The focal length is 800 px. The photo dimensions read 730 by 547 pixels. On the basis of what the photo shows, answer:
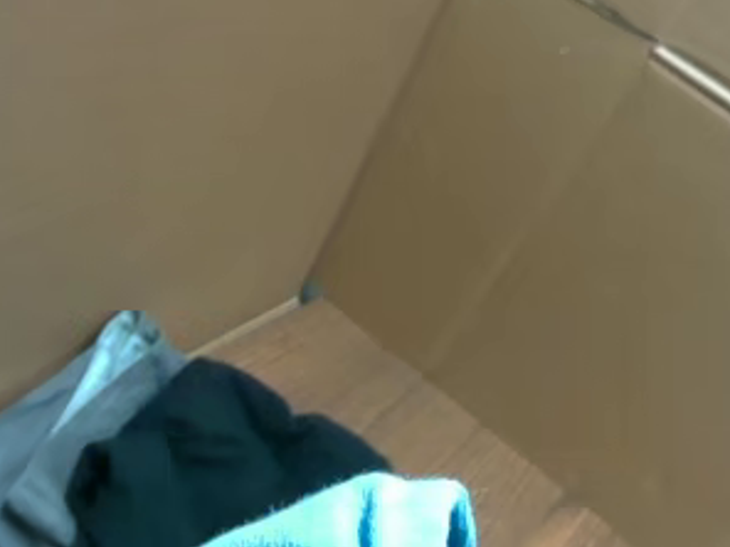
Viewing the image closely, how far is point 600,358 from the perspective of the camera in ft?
2.805

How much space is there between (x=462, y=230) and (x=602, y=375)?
0.221 meters

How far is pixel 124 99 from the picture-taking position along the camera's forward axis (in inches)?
20.74

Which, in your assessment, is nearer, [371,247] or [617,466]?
[617,466]

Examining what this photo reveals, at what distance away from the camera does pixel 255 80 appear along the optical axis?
0.640 m

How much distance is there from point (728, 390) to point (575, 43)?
380 mm

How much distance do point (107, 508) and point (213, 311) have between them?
0.350 m

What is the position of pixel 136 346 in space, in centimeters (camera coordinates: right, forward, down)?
(-18.5, 65.7, 5.9)

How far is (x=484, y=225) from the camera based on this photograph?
88.3 cm

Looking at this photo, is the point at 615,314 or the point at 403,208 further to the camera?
the point at 403,208

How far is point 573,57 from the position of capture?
2.587 feet

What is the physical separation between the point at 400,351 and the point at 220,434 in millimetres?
392

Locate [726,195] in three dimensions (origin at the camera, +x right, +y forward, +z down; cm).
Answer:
(34.3, 75.0, -7.4)

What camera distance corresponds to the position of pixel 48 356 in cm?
64.3

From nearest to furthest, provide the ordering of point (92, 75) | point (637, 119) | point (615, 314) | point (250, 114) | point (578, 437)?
point (92, 75) → point (250, 114) → point (637, 119) → point (615, 314) → point (578, 437)

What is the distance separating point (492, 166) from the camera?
860 millimetres

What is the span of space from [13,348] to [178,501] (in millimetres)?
173

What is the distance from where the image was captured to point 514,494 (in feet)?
2.899

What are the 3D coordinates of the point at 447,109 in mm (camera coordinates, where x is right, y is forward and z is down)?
(90, 868, -177)

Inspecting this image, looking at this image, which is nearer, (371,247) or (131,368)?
(131,368)

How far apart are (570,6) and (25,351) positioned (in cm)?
58.2

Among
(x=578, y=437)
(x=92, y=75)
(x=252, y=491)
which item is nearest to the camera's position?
(x=92, y=75)

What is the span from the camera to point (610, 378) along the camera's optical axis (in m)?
0.856
